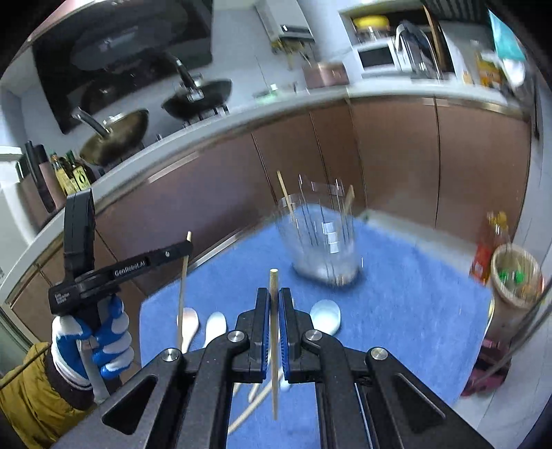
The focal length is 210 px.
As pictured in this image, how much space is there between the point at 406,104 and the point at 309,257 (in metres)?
0.824

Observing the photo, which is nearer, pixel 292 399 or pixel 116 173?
pixel 292 399

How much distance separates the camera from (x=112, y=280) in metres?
0.140

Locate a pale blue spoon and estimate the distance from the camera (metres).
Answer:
(326,315), 0.313 metres

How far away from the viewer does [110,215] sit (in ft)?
1.470

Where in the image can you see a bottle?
(488, 249)

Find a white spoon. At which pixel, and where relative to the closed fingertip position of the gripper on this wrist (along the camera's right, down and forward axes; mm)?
(214,326), offset (-108, 122, 230)

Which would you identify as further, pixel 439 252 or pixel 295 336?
pixel 439 252

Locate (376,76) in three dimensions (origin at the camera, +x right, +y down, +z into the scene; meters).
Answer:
(0.704, -1.114, 0.988)

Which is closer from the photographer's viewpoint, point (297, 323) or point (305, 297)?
point (297, 323)

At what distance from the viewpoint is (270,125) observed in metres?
0.657

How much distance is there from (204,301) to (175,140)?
16.85 inches

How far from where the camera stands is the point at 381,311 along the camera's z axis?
0.983 feet

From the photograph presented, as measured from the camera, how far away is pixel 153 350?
35.4cm

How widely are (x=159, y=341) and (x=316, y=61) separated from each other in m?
1.915

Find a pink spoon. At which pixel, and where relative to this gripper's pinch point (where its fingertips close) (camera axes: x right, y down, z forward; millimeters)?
(190,323), offset (-165, 129, 249)

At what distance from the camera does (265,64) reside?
1.060 m

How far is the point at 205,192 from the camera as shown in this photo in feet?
1.995

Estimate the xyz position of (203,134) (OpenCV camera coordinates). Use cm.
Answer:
(-19.9, -30.5, 53.3)

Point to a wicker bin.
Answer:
[515, 276]

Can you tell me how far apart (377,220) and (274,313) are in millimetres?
1240

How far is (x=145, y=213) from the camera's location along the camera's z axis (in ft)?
1.686
